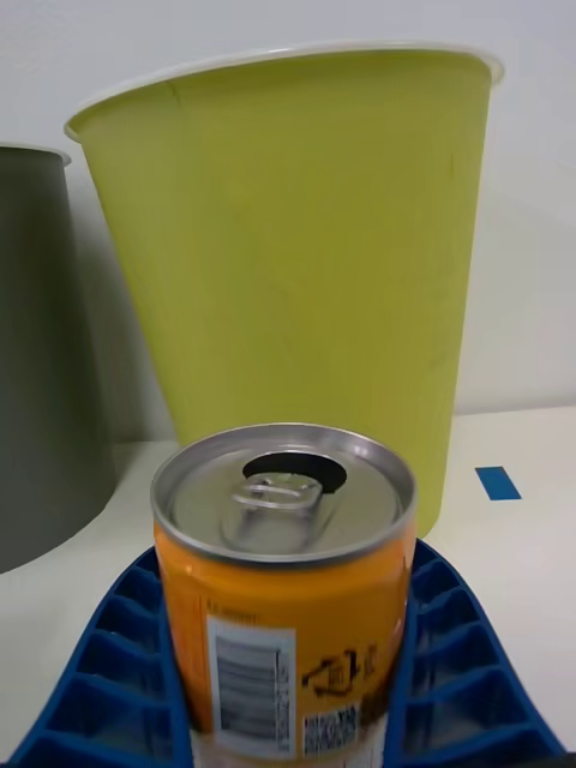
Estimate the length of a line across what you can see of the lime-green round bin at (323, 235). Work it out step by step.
True size ≈ 16.5 cm
Opposite edges: (117, 247), (465, 295)
Size in the image = sqrt((465 - 117)^2 + (295 - 247)^2) = 351 px
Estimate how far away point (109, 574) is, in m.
0.27
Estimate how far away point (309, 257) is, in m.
0.18
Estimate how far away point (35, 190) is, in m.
0.25
